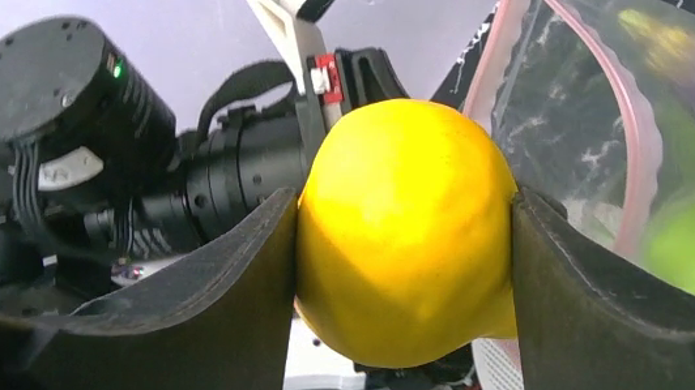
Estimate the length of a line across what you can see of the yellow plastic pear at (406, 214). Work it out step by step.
True span: about 6.2 cm
Opposite edges: (405, 367), (407, 99)
Span in the image = sqrt((407 - 405)^2 + (367 - 99)^2) = 268 px
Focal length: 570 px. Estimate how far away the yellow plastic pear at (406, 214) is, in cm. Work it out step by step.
Depth = focal length * true span / span in the image = 570 * 6.2 / 268 = 13.2 cm
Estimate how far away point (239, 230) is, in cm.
10.9
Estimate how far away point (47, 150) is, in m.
0.189
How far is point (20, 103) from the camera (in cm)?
18.8
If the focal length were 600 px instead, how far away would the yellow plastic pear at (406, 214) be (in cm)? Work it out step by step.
Depth = focal length * true span / span in the image = 600 * 6.2 / 268 = 13.9 cm
